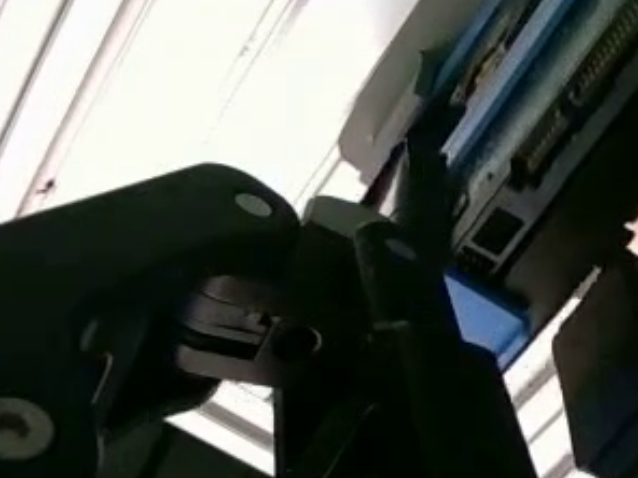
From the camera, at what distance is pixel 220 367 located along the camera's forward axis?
0.343ft

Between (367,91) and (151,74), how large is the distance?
7.5cm

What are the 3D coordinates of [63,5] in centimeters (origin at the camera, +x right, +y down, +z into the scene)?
(-8.3, -7.7, 30.4)

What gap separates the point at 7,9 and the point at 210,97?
7.1 centimetres

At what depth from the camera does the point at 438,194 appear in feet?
0.459

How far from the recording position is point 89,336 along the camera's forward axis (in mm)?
83

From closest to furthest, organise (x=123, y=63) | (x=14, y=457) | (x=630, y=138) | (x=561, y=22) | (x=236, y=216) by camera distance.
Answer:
(x=14, y=457) → (x=236, y=216) → (x=630, y=138) → (x=561, y=22) → (x=123, y=63)

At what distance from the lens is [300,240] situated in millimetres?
114

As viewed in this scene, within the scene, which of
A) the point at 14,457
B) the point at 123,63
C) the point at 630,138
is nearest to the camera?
the point at 14,457

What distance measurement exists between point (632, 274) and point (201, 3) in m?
0.198

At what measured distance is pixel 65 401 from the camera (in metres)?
0.073

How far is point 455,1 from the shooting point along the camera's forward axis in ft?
0.886

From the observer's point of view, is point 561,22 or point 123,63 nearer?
point 561,22

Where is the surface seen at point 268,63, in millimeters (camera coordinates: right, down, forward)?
(-16, -59, 299)

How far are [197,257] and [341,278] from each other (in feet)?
0.070

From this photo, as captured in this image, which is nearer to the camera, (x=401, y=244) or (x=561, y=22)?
(x=401, y=244)

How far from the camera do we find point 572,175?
0.134 m

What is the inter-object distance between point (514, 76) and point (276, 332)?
76mm

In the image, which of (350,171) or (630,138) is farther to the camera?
(350,171)

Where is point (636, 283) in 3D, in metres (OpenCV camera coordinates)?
(0.052, 0.007, 0.135)

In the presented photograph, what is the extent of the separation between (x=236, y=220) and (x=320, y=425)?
0.026 meters

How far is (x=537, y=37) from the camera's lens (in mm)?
153

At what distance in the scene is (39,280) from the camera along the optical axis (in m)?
0.085
